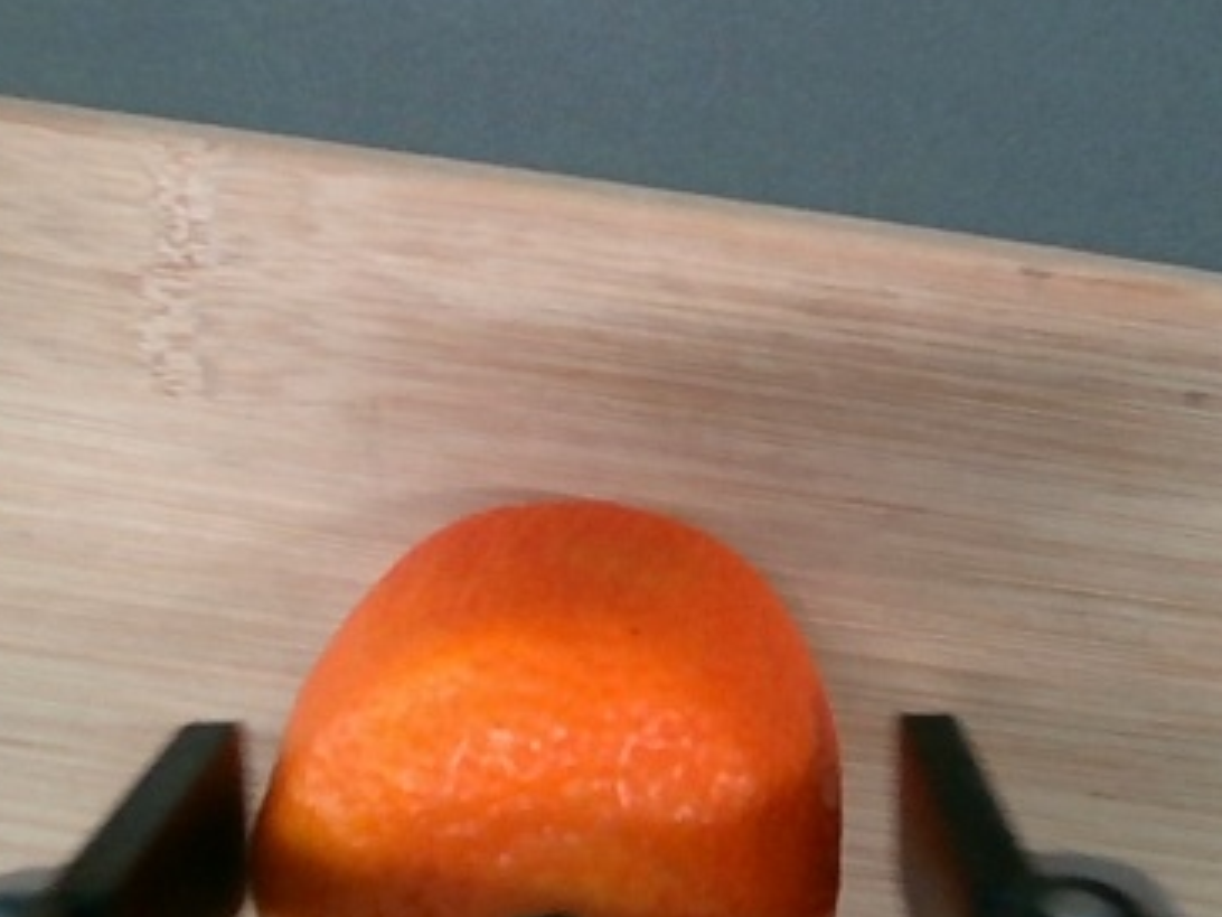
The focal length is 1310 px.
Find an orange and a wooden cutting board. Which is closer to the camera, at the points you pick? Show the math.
Orange: at (548, 834), depth ~ 12.7 cm
Wooden cutting board: at (11, 431), depth ~ 17.7 cm
Compare the depths: 12.7 < 17.7
Closer: orange
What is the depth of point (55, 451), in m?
0.177
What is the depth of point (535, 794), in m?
0.127
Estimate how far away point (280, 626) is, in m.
0.180
